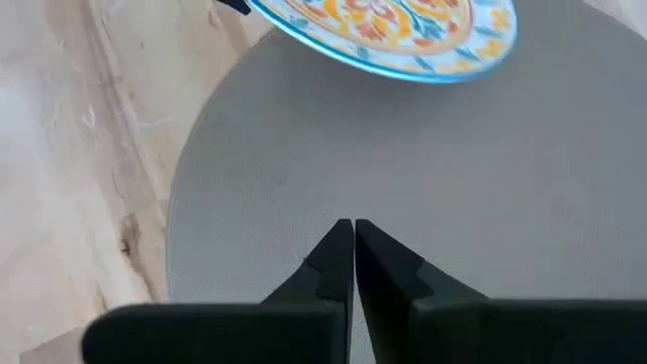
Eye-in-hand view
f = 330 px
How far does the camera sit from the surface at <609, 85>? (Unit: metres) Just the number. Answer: 0.225
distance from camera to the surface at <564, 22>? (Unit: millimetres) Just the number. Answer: 236
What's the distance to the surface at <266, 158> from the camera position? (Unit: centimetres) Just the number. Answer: 23.0
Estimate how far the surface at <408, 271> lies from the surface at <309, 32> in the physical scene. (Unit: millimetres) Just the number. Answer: 121
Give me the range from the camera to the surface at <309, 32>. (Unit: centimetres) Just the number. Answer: 15.0
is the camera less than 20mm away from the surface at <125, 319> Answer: No.
